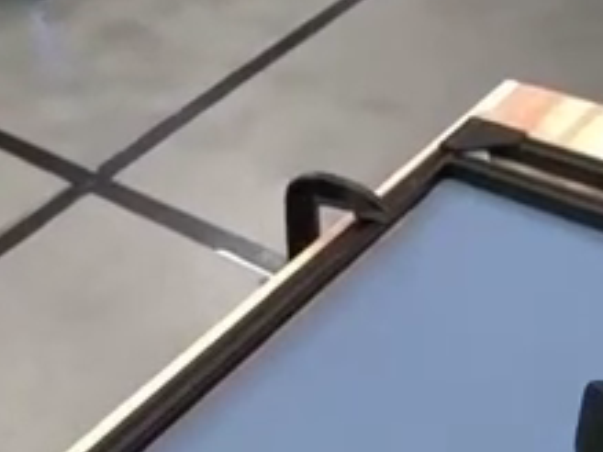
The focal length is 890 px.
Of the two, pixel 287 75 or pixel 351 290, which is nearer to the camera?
pixel 351 290

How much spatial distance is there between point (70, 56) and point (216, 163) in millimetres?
882

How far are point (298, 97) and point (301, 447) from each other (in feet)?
6.907

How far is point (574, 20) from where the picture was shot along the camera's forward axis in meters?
2.908

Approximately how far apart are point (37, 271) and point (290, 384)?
5.187 ft

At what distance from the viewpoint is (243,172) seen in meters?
2.390

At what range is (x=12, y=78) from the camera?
2.896 metres

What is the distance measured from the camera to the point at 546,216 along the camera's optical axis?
811 millimetres

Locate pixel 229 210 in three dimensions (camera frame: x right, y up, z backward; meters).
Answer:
(-0.188, 0.037, -2.260)

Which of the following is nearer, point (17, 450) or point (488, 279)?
point (488, 279)

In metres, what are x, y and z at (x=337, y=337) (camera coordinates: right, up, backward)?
(0.026, -0.088, -0.708)

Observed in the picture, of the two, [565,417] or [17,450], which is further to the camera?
[17,450]

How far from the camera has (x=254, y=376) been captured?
2.232ft

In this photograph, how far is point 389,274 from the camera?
2.499 ft

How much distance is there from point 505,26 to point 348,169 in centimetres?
88.8

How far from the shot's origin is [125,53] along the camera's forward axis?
2973mm

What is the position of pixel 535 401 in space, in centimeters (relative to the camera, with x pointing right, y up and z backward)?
(16.4, -12.6, -65.5)

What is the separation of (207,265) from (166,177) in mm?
391

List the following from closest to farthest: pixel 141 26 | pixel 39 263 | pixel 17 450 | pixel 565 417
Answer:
pixel 565 417 < pixel 17 450 < pixel 39 263 < pixel 141 26

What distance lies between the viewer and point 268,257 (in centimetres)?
209.9

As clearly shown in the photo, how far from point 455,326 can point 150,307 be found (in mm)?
1370

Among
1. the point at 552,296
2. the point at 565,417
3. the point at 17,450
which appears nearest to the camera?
the point at 565,417

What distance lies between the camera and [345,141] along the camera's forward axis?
246.3cm
